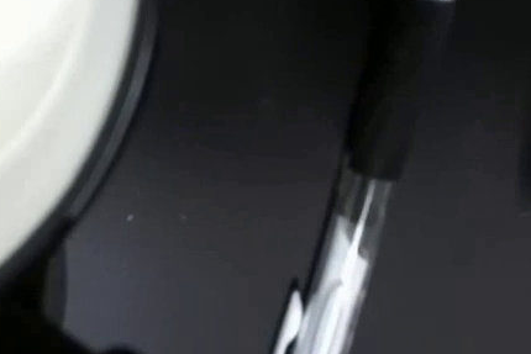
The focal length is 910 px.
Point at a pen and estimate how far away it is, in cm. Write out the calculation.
Position in the image: (380, 122)
Opposite edges: (342, 153), (401, 171)
Apparent size = sqrt((401 - 342)^2 + (171 - 153)^2) = 62 px
Real size ≈ 1.2 cm
Distance from the camera = focal length * real size / apparent size = 910 * 1.2 / 62 = 17.6 cm
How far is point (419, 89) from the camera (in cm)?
17.3
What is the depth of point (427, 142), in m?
0.181
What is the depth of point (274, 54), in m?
0.175
